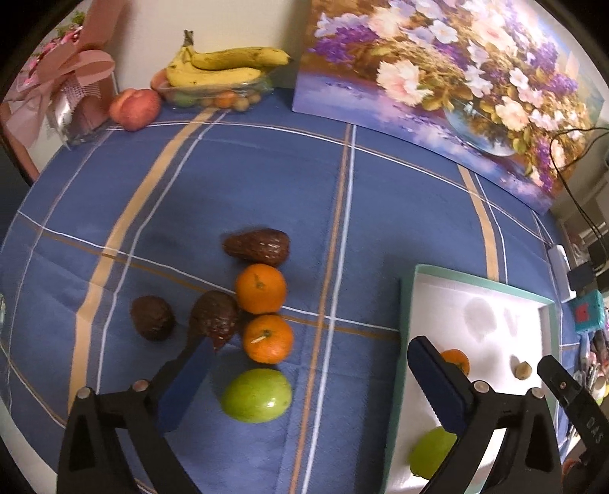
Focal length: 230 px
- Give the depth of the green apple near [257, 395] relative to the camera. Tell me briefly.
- The green apple near [257, 395] is at a depth of 0.130 meters.
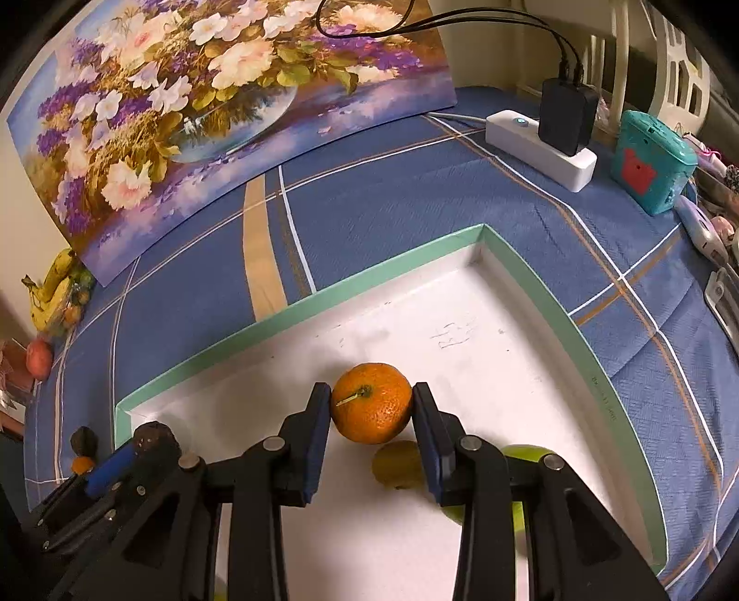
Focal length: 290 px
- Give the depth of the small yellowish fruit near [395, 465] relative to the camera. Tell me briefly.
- The small yellowish fruit near [395, 465] is at a depth of 0.109 meters.
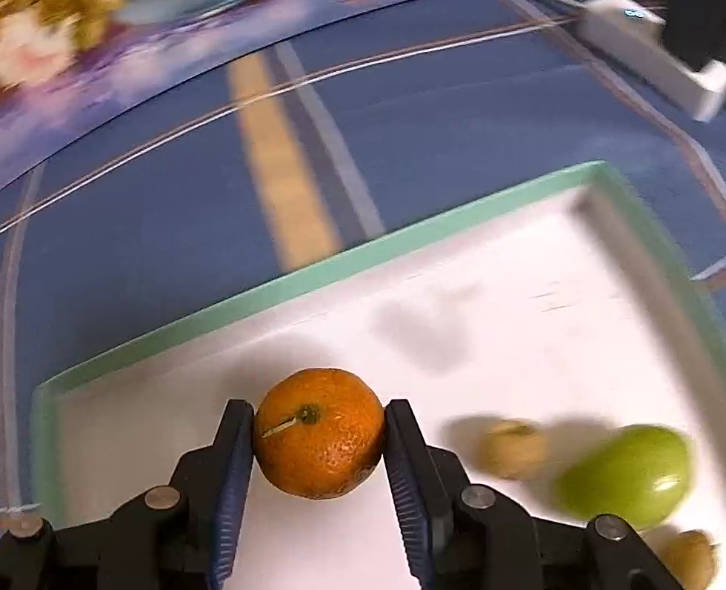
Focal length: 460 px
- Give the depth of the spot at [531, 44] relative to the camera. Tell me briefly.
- The spot at [531, 44] is at a depth of 0.279 meters.
